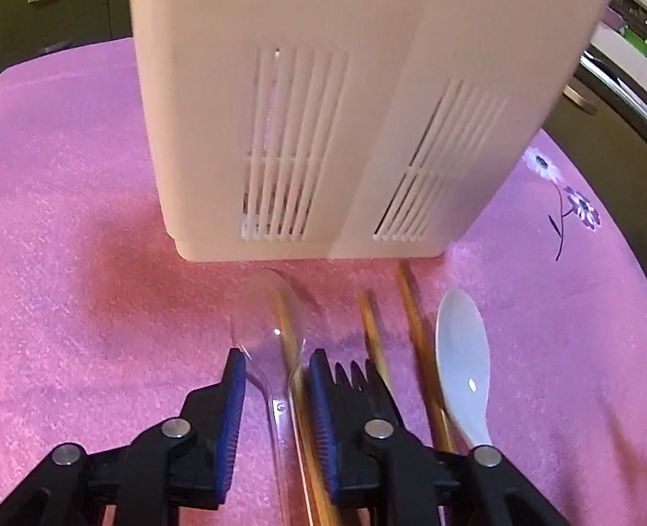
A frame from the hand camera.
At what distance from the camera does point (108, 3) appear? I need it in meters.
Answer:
Point (108, 3) sits about 0.903 meters away.
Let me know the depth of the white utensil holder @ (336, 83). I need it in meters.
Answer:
Somewhere near 0.087 meters.
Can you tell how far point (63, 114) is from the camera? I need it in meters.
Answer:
About 0.190 meters from the camera.
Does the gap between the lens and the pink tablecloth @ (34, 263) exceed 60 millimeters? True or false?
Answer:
True.
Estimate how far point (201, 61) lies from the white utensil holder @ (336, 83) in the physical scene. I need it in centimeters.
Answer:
It's about 3.5 centimeters.
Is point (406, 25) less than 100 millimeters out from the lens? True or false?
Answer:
True.
